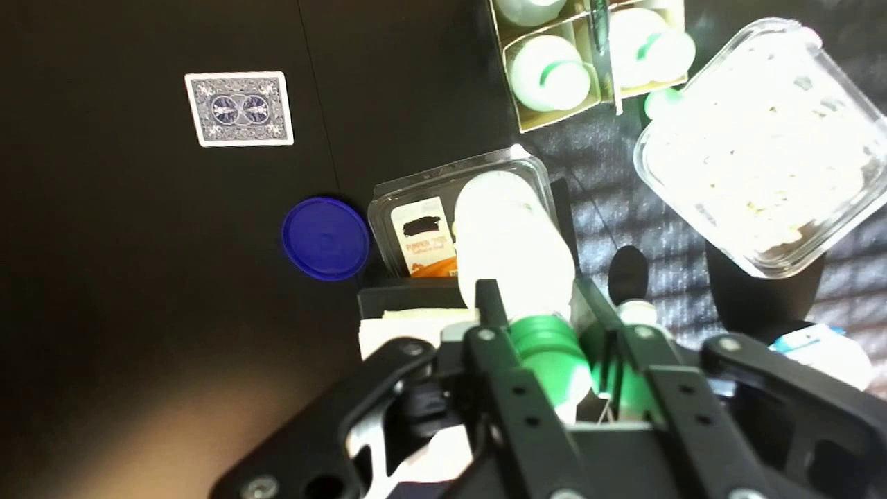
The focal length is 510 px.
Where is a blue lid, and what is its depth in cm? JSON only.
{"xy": [324, 227], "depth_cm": 50.2}
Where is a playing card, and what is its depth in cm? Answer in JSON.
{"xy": [238, 99], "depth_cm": 45.8}
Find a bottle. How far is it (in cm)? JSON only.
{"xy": [549, 78], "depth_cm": 27.9}
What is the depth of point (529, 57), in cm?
31.1
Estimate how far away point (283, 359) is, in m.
0.576
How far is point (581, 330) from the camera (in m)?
0.161
